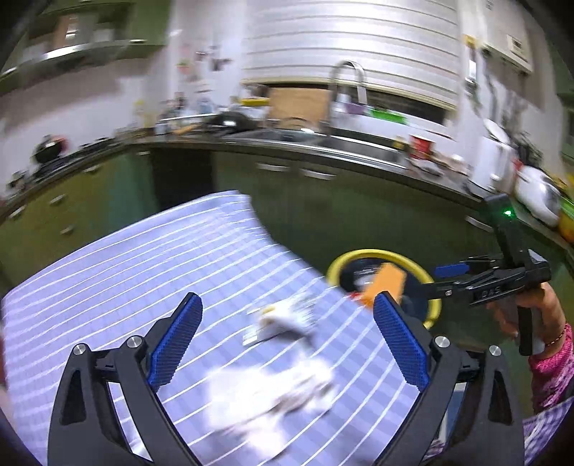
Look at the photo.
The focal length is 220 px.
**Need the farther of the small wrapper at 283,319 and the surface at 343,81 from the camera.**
The surface at 343,81.

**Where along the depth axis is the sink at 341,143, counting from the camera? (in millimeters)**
960 millimeters.

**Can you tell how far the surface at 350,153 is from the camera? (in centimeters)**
75 centimeters.

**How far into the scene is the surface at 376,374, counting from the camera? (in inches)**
8 inches.

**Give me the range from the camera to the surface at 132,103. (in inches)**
55 inches.

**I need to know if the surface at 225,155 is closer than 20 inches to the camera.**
No.

